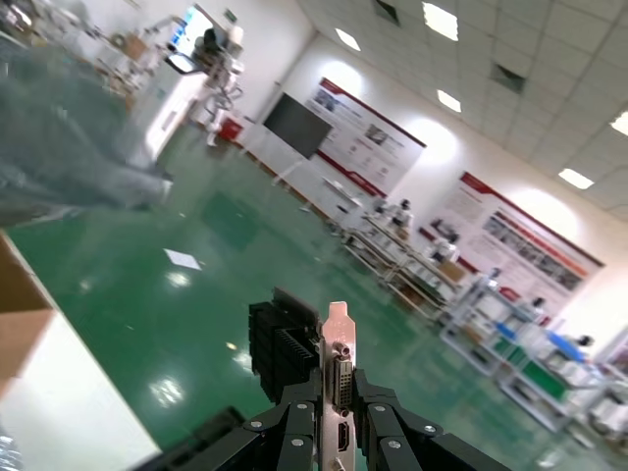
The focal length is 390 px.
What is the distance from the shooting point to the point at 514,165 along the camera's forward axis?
758.0cm

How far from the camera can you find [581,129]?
538.2cm

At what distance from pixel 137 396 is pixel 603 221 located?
837.1 centimetres

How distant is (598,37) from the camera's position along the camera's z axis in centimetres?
381.2

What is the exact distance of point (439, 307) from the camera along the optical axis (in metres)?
6.629

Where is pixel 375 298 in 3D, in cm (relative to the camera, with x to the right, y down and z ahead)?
(86.7, 89.0, 564.9)

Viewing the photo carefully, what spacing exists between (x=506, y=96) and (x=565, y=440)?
542.4cm

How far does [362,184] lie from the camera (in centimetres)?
821.2

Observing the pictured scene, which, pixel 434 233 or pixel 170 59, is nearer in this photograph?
pixel 170 59

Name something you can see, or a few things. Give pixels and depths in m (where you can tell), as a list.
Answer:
- card (323, 354)
- packaging (70, 147)
- box (25, 314): 0.458 m

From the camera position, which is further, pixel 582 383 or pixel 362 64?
pixel 362 64

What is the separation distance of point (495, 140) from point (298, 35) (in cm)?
467.4

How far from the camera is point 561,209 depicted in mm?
7339

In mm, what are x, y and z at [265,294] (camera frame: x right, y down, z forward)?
(-430, 482, 3272)

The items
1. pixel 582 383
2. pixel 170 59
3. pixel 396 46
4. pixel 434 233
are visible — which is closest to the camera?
pixel 170 59

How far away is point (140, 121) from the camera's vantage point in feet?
9.645

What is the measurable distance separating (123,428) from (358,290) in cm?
493.3

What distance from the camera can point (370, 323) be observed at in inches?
179.10
